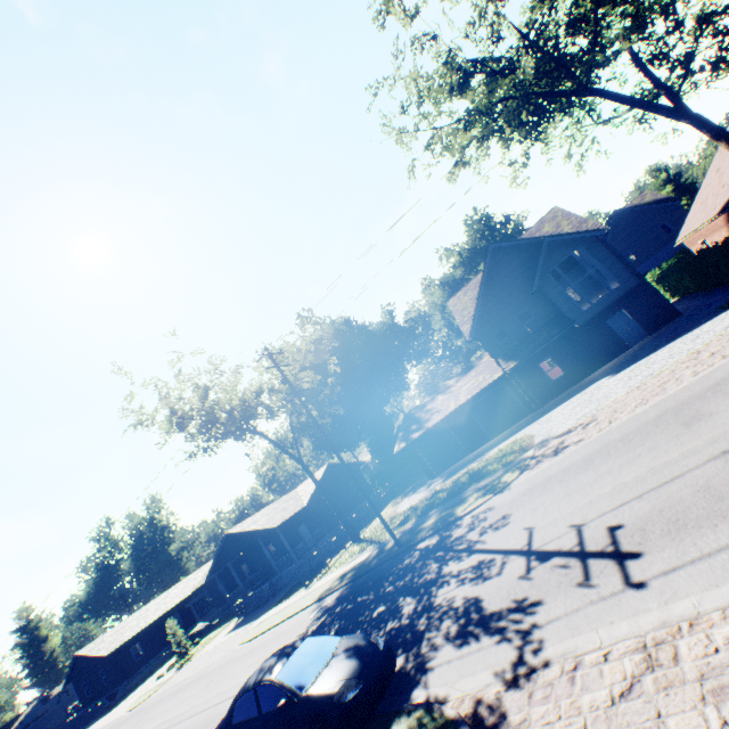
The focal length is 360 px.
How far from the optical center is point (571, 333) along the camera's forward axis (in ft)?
80.8

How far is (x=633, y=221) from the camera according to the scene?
156 feet

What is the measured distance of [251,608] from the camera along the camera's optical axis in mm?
30531

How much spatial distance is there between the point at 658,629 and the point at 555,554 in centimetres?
333

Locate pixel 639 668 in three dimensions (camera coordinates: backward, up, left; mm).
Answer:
(-4504, -3751, -3399)

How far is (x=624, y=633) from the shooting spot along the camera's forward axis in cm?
507

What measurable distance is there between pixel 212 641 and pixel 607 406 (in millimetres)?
35243

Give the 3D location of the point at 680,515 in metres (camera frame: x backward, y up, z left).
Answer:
(-6.47, -2.68, -5.61)

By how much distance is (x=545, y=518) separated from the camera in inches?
389

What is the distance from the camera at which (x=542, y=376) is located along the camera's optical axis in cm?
2559

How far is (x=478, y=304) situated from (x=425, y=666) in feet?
75.7

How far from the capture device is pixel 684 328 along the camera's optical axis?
1850cm

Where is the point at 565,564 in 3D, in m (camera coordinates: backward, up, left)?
(-7.45, -4.08, -4.11)

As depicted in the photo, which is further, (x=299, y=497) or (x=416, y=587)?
(x=299, y=497)

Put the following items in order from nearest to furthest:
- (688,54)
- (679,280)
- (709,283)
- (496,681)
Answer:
(496,681) → (688,54) → (709,283) → (679,280)

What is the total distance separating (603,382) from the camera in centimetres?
1991

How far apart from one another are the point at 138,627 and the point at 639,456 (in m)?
55.7

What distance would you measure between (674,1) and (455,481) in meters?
23.9

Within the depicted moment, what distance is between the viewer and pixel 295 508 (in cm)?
3369

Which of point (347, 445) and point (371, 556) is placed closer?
point (371, 556)

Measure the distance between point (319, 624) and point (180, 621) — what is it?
1910 inches

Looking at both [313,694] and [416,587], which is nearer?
[313,694]

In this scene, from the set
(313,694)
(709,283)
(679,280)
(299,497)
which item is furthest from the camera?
(299,497)
